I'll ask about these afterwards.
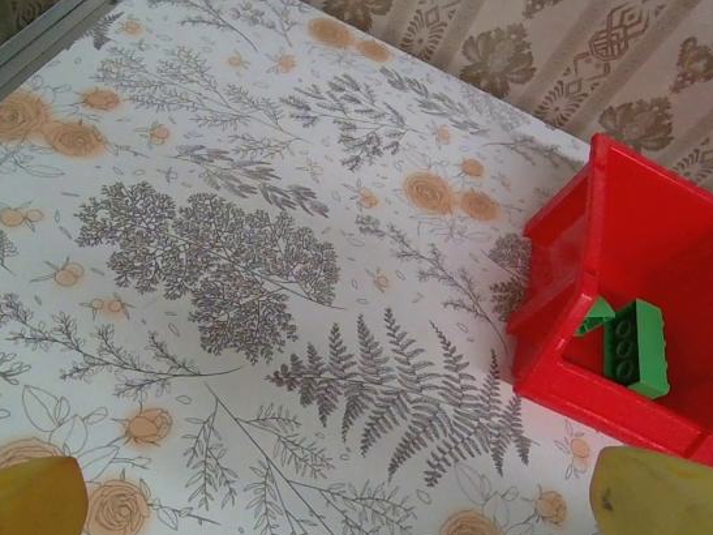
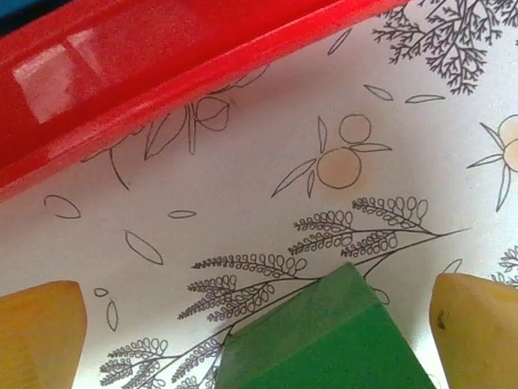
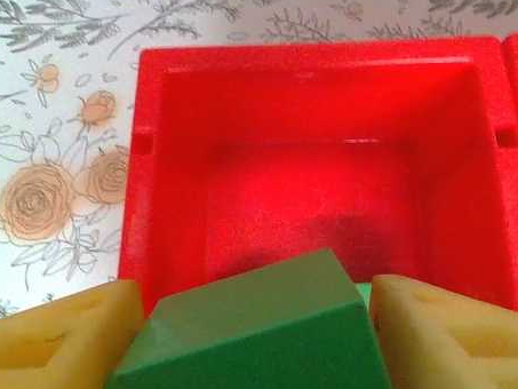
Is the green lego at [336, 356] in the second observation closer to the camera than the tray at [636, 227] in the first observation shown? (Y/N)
Y
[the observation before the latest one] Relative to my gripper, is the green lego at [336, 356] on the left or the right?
Right
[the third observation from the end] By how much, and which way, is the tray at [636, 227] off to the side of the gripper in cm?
Right: 22.3 cm
